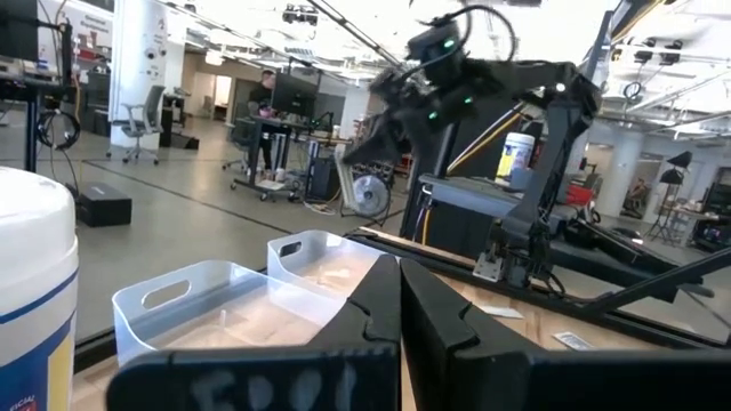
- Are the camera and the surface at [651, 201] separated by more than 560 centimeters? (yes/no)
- no
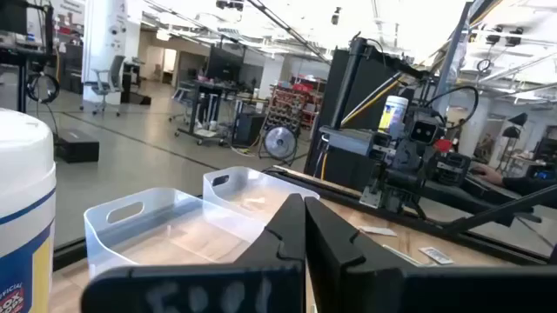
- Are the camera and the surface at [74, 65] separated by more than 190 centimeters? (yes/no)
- yes
